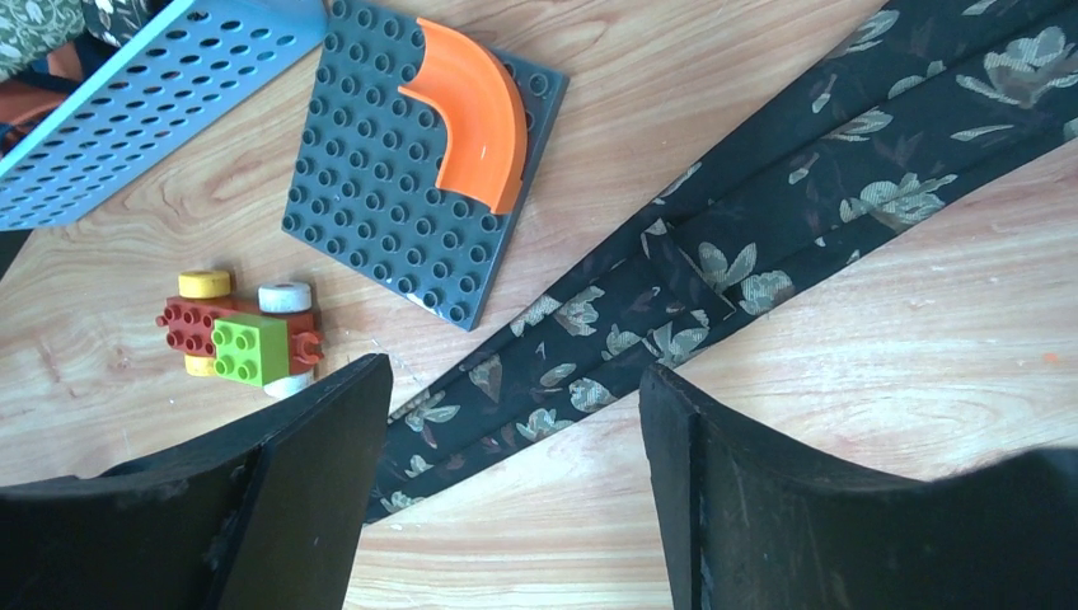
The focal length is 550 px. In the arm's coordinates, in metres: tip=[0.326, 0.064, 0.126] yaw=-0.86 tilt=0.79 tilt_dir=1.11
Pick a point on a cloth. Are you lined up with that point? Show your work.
Cloth: at (933, 104)
Spot straight below the gripper: (604, 308)
Error right in the image ≈ 0.115 m
Error up in the image ≈ 0.078 m
Image right, in the arm's axes = (cos(yaw), sin(yaw)) = (cos(-0.86), sin(-0.86)) = (0.652, -0.758)
Image up, in the arm's axes = (-sin(yaw), cos(yaw)) = (0.758, 0.652)
Move = error right · image right + error up · image up = 0.115 · (0.652, -0.758) + 0.078 · (0.758, 0.652) = (0.134, -0.036) m
New position = tip + move = (0.326, 0.064) + (0.134, -0.036) = (0.460, 0.028) m
Distance to move = √(0.134² + (-0.036)²) = 0.139 m
Lined up (within 0.02 m)? 0.139 ≥ 0.02, so no
